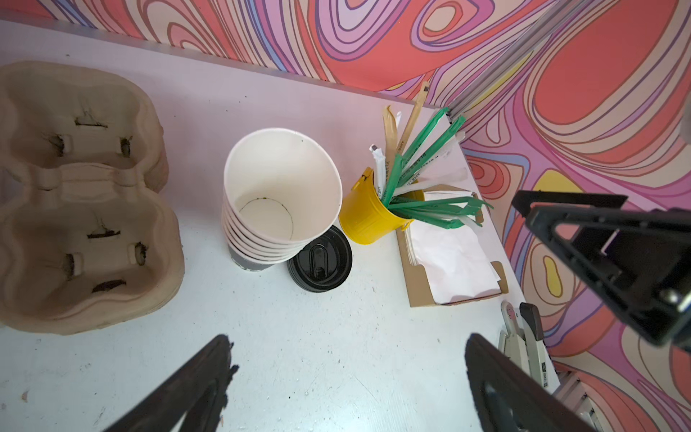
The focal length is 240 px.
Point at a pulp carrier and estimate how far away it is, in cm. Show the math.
Pixel: (86, 198)
Edges: (92, 68), (92, 329)
Size in pixels = 329 - 68 = 261 px
True size ~ 21.8 cm
Depth = focal length * true size / size in pixels = 240 * 21.8 / 261 = 20.0 cm
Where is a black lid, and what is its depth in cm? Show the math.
Pixel: (320, 260)
Edges: (297, 284), (350, 245)
Size in pixels = sqrt((350 - 297)**2 + (284 - 245)**2) = 66 px
True size ~ 9.1 cm
Depth = focal length * true size / size in pixels = 240 * 9.1 / 66 = 33.1 cm
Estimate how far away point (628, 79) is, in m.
0.47
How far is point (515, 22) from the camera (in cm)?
56.2
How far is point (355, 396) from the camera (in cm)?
33.1
